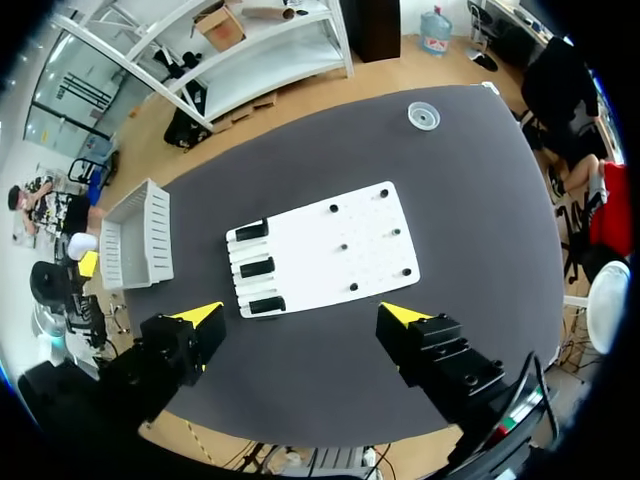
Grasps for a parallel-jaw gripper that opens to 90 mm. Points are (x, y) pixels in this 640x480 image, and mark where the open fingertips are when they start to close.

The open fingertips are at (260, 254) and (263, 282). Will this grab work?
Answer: Yes

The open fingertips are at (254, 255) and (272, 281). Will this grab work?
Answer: Yes

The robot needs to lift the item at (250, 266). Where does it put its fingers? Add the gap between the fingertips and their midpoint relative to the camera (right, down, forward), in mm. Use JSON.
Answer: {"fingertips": [[259, 255], [265, 280]], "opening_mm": 42, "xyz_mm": [-73, 56, 332]}

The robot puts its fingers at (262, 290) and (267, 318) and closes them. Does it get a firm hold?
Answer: Yes

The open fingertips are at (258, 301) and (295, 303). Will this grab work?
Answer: No

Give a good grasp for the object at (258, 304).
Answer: [[270, 290], [275, 315]]

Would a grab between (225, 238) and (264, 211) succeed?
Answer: No

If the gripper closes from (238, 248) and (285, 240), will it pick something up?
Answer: No

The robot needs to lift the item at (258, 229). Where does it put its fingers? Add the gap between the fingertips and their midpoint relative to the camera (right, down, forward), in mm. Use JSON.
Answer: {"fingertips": [[254, 221], [259, 245]], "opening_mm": 42, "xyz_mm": [-85, -1, 345]}

